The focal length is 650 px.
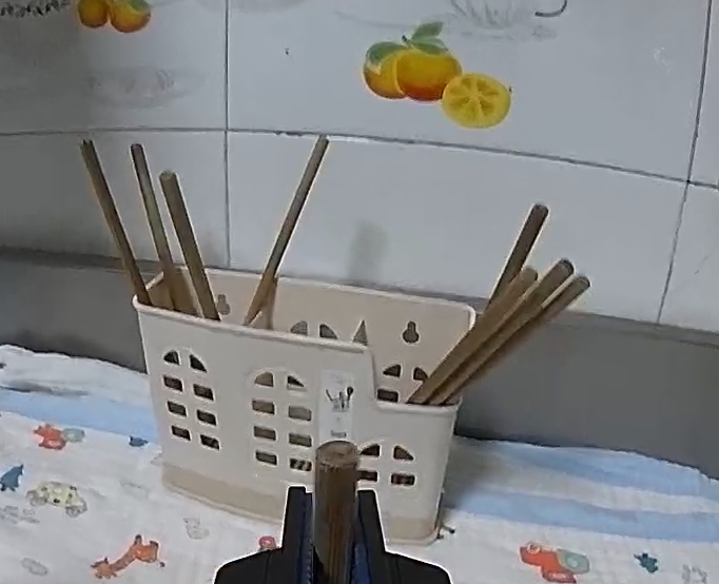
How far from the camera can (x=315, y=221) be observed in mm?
476

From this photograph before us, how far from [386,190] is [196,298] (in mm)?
152

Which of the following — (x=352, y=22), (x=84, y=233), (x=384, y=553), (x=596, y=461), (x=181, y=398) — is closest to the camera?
(x=384, y=553)

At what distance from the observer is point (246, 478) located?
395 millimetres

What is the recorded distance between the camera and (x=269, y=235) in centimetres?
48.7

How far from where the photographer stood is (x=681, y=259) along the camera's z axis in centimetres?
43.1

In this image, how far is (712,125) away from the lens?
0.390m

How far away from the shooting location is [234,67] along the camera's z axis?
17.36 inches

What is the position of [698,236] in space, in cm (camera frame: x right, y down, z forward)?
(24.4, -4.4, 42.2)

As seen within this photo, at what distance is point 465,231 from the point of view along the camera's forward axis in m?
0.457

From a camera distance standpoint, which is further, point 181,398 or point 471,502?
point 471,502

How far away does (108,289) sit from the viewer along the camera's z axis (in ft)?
1.626

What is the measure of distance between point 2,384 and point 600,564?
1.660 ft

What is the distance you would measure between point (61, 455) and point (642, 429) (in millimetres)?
446

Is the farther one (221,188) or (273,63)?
(221,188)

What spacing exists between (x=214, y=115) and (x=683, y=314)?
0.378 metres

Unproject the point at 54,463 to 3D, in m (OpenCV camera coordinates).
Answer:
(-0.228, 0.126, 0.434)

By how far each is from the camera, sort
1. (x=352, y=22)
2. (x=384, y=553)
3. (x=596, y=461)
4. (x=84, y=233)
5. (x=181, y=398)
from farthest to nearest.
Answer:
(x=84, y=233), (x=596, y=461), (x=352, y=22), (x=181, y=398), (x=384, y=553)

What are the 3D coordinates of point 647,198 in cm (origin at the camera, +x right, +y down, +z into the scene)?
(20.2, -6.8, 42.1)

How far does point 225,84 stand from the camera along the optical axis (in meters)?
0.447

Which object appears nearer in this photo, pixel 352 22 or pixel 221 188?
pixel 352 22

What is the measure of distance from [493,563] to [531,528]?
0.145 feet

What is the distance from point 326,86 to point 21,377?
13.96 inches
